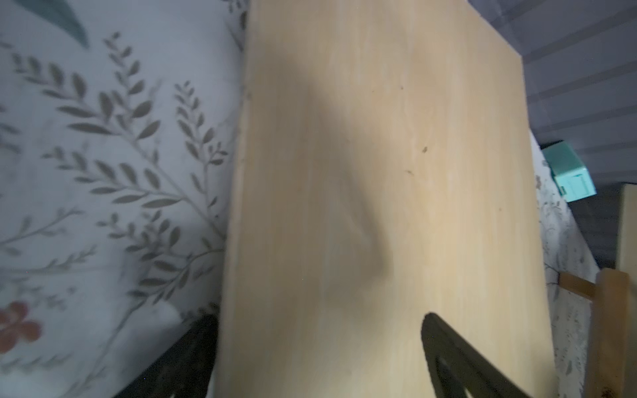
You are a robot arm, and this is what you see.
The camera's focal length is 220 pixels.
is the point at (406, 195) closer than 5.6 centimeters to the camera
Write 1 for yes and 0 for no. 0
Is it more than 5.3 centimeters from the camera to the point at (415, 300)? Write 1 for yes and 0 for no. 1
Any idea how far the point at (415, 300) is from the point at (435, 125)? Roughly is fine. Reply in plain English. 11 centimeters or so.
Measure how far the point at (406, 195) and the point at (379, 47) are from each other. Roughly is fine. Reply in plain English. Around 9 centimeters, point to point.
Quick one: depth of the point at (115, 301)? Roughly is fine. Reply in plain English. Roughly 8 centimeters.
